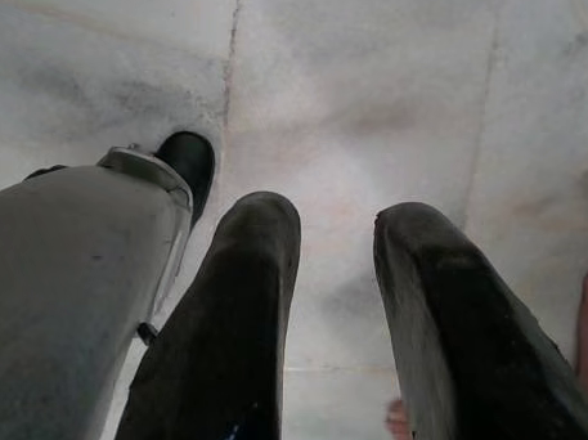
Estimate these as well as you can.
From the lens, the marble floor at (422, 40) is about 0.59 metres away.
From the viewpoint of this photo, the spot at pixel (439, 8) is 0.58 metres away.
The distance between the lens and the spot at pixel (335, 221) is 0.63 metres.
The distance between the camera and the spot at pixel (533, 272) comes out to 0.66 metres.
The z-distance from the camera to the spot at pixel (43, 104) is 0.58 metres.
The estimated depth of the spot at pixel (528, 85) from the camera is 0.61 metres.
